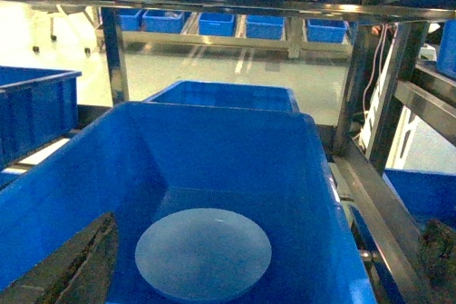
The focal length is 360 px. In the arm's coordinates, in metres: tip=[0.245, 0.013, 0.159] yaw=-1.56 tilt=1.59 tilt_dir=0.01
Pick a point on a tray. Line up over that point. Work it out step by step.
Tray: at (202, 256)
Where the gripper would land: below the picture
Offset right in the picture ~ -0.048 m
Offset up in the picture ~ 0.300 m
Picture right, in the arm's axes = (cos(yaw), sin(yaw)) = (cos(-1.56), sin(-1.56)) = (0.011, -1.000)
Picture up, in the arm's axes = (-sin(yaw), cos(yaw)) = (1.000, 0.011)
Move = offset right * picture right + offset up * picture up = -0.048 * (0.011, -1.000) + 0.300 * (1.000, 0.011) = (0.299, 0.051) m
Goal = tip + move = (0.245, 0.013) + (0.299, 0.051) = (0.544, 0.064) m
Length of the move = sqrt(0.299**2 + 0.051**2) = 0.303 m
Lined up before moving (within 0.02 m)? 0.303 >= 0.02, so no
